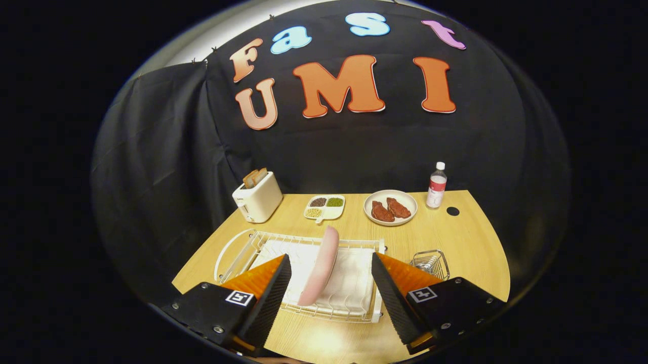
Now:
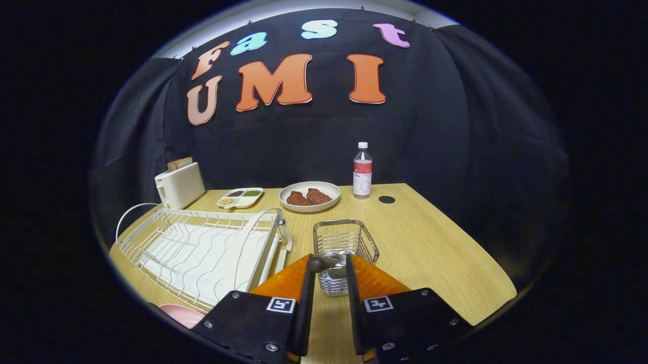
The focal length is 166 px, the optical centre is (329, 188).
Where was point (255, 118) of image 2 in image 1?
[324, 124]
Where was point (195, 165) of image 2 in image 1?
[271, 175]
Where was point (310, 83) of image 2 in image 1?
[380, 89]
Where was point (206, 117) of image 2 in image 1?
[268, 122]
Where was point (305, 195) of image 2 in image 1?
[385, 206]
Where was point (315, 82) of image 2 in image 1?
[384, 88]
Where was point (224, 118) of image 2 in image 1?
[289, 123]
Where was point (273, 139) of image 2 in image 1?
[348, 146]
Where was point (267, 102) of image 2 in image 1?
[337, 109]
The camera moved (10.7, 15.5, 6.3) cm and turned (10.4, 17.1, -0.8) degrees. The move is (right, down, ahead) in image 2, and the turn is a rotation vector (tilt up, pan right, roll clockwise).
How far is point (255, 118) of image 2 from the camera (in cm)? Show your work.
In image 1: (324, 124)
Lens distortion: too large to triangulate
Depth ≈ 58.2 cm
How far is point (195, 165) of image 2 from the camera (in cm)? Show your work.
In image 1: (271, 175)
Lens distortion: too large to triangulate
Depth ≈ 49.7 cm
